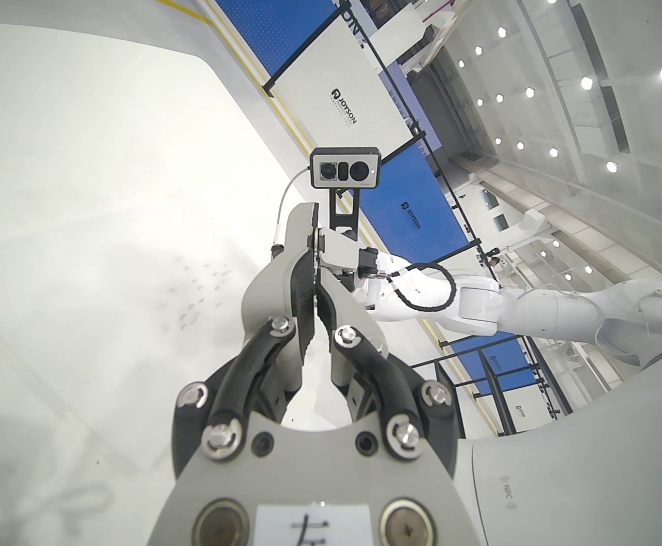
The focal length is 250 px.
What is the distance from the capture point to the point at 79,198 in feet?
0.723

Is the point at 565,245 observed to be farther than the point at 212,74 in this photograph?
Yes

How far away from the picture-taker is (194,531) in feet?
0.151

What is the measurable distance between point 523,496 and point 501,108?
32.496ft

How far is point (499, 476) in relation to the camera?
1.029ft

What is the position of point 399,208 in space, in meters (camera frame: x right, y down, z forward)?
(0.947, -0.788, 3.002)

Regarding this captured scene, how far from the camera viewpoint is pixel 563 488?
0.259 meters

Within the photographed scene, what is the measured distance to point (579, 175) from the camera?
561.1 cm

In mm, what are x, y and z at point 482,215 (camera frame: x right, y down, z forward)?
(4274, -1510, 6436)

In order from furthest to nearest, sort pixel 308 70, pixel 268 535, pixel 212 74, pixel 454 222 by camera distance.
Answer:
pixel 454 222
pixel 308 70
pixel 212 74
pixel 268 535

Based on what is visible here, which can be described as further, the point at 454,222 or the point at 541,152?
the point at 541,152

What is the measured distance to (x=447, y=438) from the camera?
0.068 metres

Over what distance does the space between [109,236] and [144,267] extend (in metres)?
0.043

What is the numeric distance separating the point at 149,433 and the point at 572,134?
9.013 m

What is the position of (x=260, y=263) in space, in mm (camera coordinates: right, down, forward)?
(-99, -15, 404)

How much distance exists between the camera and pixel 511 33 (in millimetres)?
5590

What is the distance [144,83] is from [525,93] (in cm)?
931.1

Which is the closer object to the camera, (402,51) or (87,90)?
(87,90)

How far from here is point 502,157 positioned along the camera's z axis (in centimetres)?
757.4

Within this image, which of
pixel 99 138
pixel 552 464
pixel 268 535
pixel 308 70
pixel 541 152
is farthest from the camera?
pixel 541 152

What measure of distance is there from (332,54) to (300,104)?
55.4 cm

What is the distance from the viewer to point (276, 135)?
8.144ft

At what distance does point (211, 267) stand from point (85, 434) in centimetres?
20.0
